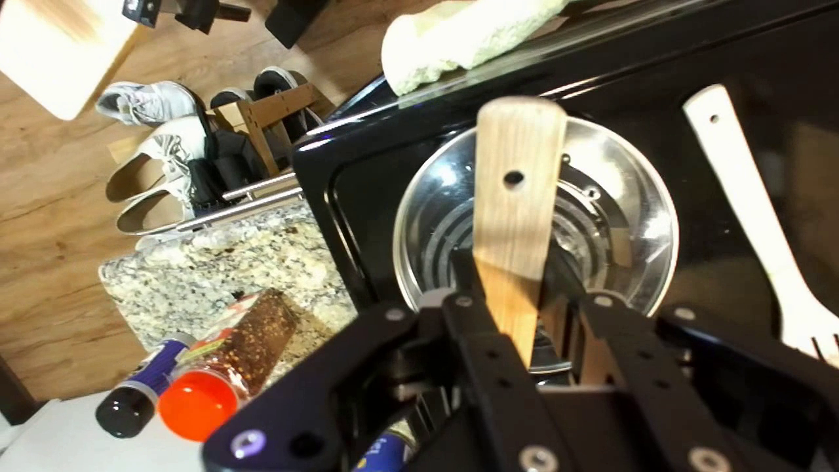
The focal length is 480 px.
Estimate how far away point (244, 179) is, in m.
0.84
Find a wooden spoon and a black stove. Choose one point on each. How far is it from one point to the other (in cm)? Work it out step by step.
Wooden spoon: at (522, 122), depth ≈ 14.2 cm
Black stove: at (621, 64), depth ≈ 33.1 cm
Offset in the image plane ≈ 13.7 cm
Depth offset = 33.1 - 14.2 = 18.9 cm
Straight-line distance = √(offset in the image plane² + depth offset²) = √(13.7² + 18.9²) = 23.3 cm
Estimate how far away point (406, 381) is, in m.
0.12
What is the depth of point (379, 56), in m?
1.21
